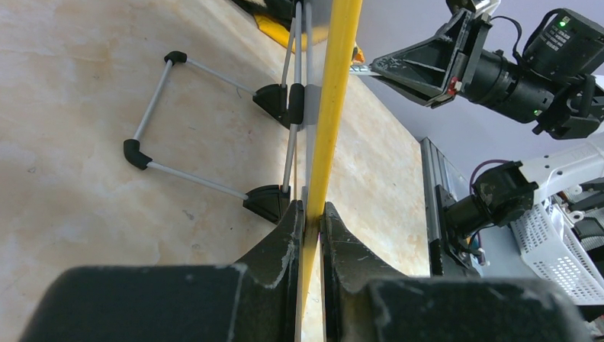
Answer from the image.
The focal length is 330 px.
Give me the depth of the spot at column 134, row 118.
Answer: 10.5 in
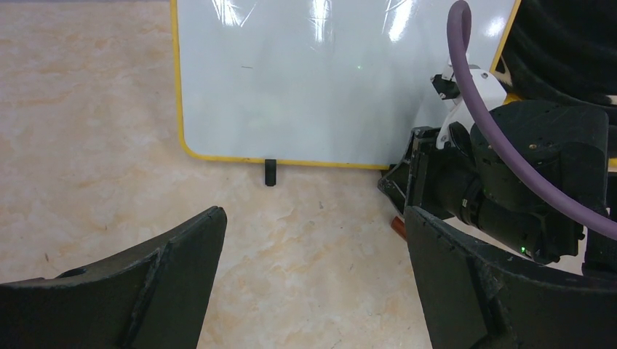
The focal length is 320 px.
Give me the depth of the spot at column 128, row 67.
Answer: 16.9 in
